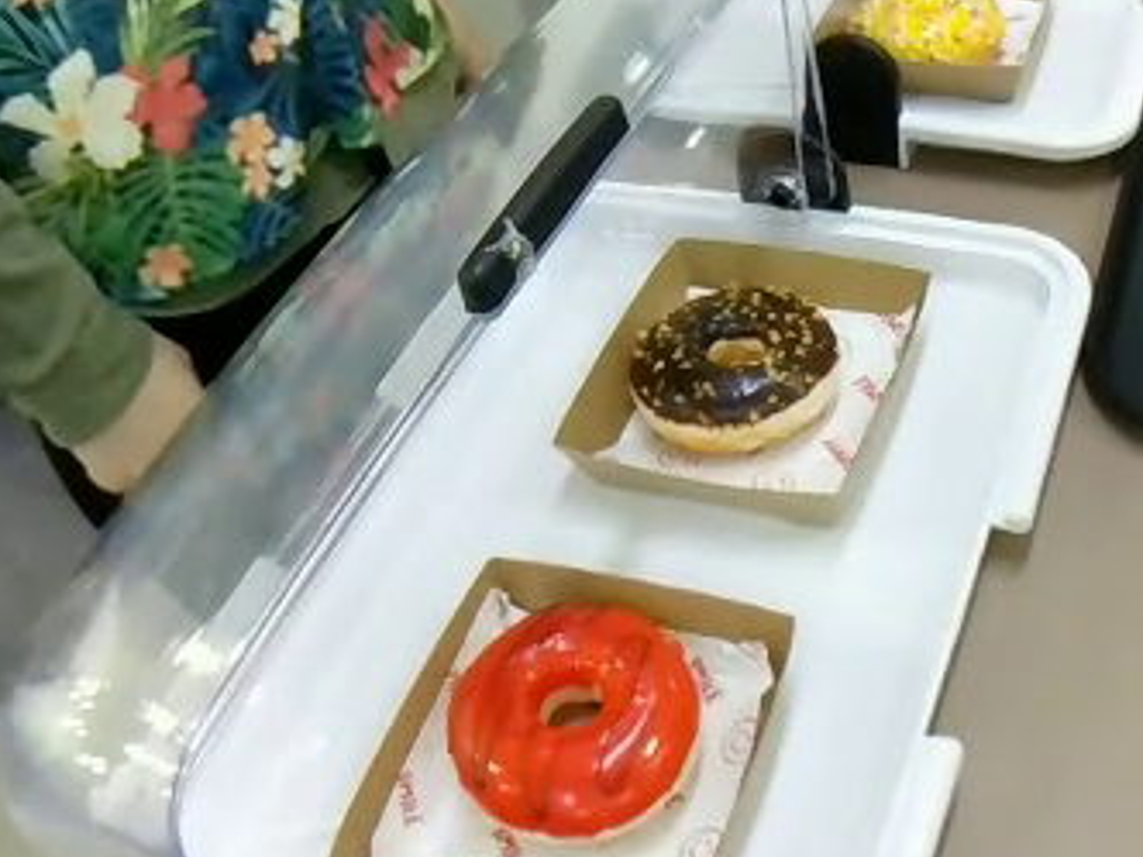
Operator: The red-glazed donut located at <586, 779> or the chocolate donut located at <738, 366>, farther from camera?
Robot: The chocolate donut.
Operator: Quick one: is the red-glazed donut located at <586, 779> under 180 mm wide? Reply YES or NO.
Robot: YES.
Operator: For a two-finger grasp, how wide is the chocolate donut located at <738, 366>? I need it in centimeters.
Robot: Roughly 9.1 cm.
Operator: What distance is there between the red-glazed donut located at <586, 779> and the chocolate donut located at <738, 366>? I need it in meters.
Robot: Roughly 0.204 m.
